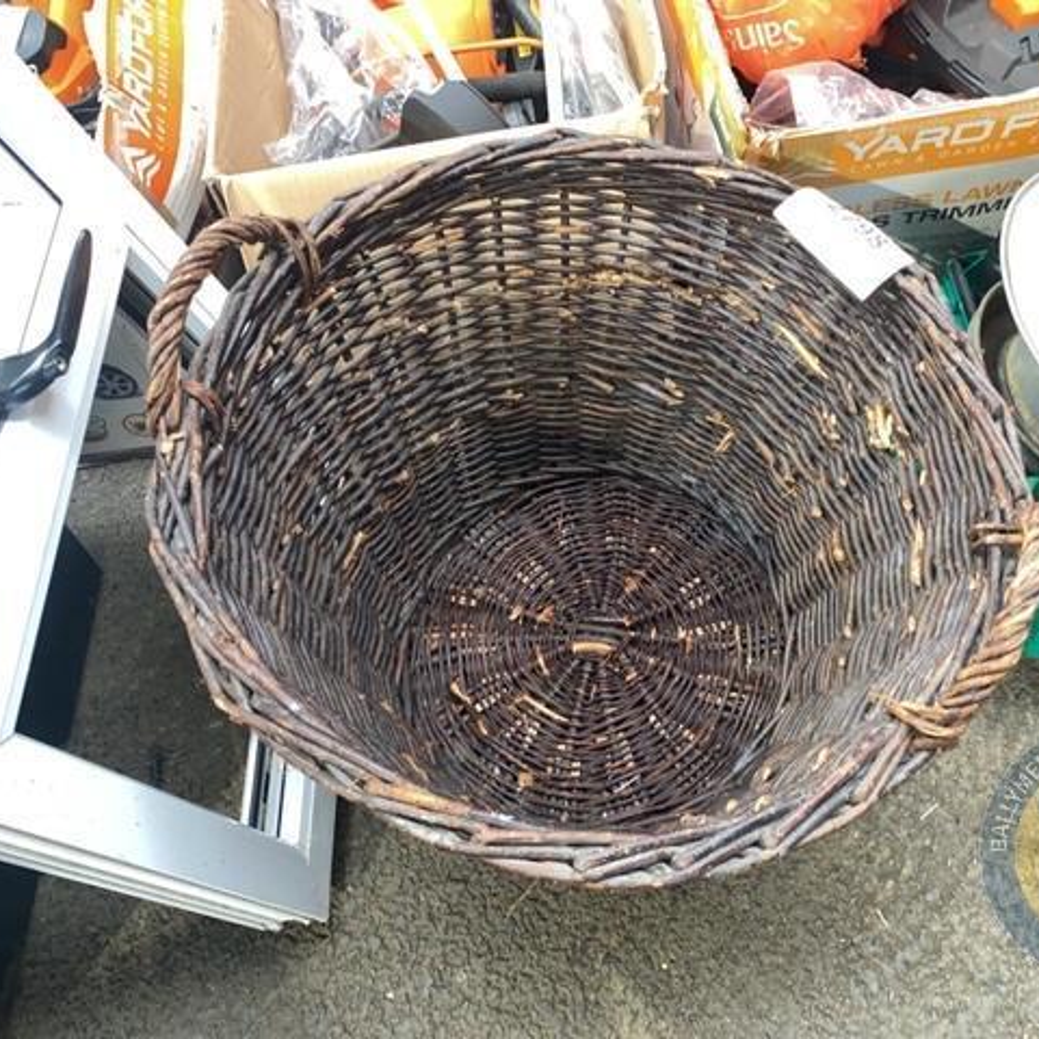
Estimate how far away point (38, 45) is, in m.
0.64
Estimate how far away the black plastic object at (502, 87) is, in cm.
81.5
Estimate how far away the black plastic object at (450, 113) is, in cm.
75.0
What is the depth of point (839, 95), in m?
0.76
